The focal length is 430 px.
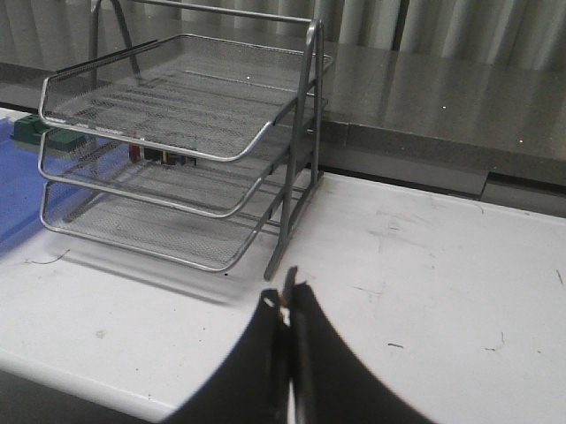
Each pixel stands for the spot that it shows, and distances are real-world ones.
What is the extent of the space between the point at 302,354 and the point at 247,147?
35.0 centimetres

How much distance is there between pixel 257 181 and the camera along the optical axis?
1.467ft

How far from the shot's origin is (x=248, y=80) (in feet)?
2.12

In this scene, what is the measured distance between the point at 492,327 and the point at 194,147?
0.37 m

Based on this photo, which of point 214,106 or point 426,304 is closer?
point 426,304

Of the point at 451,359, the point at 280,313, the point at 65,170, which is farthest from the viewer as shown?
the point at 65,170

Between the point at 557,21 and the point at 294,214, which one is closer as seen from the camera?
the point at 294,214

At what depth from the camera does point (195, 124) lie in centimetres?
49.3

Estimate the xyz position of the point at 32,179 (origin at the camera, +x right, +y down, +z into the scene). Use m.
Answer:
(-0.369, -0.033, 0.655)

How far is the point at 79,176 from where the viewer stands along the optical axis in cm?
56.9

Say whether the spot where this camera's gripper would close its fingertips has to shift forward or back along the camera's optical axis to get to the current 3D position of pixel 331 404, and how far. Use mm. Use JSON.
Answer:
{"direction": "back", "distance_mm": 51}

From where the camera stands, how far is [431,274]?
0.54m

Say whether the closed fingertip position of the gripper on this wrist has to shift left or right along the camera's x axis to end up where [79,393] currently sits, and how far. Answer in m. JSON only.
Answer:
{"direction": "left", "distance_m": 0.176}

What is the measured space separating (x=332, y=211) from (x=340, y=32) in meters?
0.81

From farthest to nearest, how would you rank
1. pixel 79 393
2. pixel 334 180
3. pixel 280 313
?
pixel 334 180, pixel 79 393, pixel 280 313

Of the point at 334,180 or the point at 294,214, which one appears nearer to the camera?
the point at 294,214

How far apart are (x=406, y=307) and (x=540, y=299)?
167 millimetres

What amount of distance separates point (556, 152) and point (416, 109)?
0.23 metres

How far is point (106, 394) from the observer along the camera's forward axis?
0.37m

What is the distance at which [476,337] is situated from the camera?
456 mm

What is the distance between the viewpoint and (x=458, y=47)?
1224mm

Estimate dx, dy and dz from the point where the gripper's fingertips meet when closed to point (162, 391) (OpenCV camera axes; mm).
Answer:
(-104, 131, 260)

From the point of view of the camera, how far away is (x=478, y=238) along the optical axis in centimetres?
61.6

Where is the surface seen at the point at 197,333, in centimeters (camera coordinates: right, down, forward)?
(-8.2, 13.0, 43.3)

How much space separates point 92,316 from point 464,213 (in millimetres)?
532

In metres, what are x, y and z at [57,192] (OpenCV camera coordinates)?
(-0.295, -0.013, 0.582)

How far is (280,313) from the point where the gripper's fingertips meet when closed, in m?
0.02
